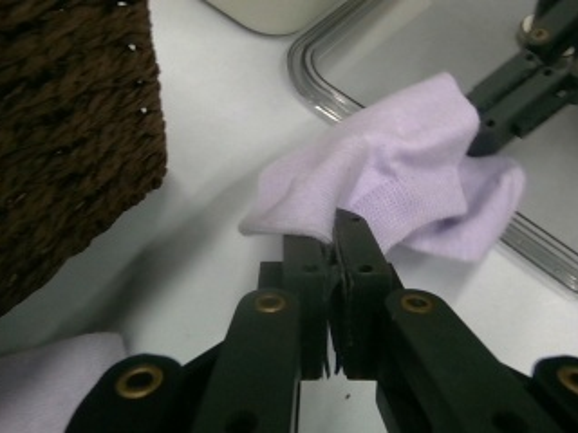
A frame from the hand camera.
[INFO] estimated depth of the surface at (316, 118) (inches): 7.1
[INFO] the surface at (506, 350) range from camera (inches): 5.7
[INFO] less depth (the surface at (430, 302) vs the surface at (291, 190)): surface at (430, 302)
[INFO] viewer distance to the surface at (391, 361) (inches): 2.7
[INFO] closer one (the surface at (125, 302), the surface at (91, 22)): surface at (91, 22)
